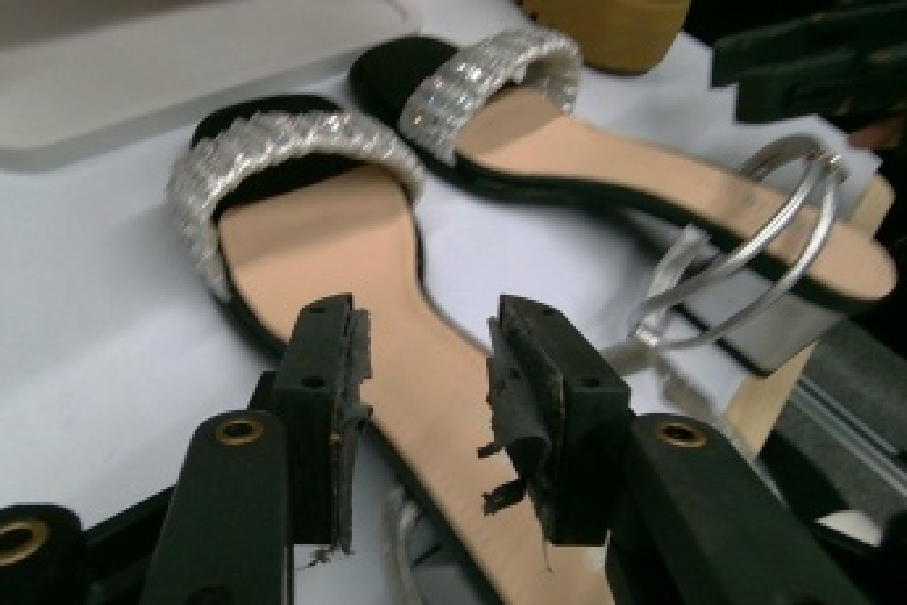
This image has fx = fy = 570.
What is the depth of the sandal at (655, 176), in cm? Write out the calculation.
Physical size ~ 18.8 cm
Endpoints: (464, 50), (859, 311)
Size in the image = sqrt((859 - 464)**2 + (311 - 50)**2) = 473 px
Distance from the camera = focal length * physical size / size in the image = 570 * 18.8 / 473 = 22.7 cm
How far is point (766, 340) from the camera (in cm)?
23.2
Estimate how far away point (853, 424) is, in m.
1.11
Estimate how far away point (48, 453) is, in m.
0.16
